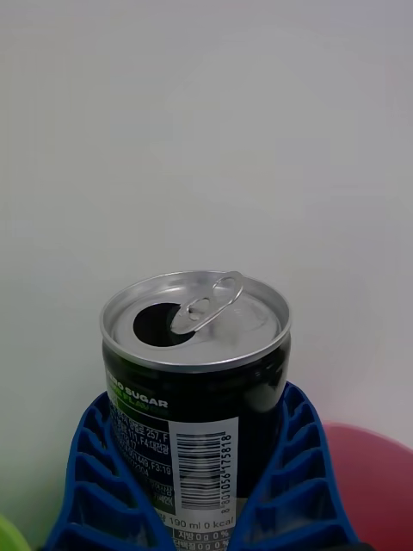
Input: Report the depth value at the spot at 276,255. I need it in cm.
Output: The spot at 276,255 sits about 26.8 centimetres away.
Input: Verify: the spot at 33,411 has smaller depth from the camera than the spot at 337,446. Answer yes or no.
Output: Yes.
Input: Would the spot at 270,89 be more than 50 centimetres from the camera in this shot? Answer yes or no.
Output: No.
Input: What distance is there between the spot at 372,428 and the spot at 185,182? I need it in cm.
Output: Around 33.7 centimetres, point to point.
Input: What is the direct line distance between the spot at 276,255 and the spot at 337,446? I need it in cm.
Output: Approximately 21.0 centimetres.
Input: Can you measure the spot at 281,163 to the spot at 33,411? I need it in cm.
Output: 25.0 centimetres or so.
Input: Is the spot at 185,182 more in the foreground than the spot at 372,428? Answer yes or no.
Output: Yes.
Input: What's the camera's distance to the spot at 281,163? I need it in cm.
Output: Around 24.9 centimetres.
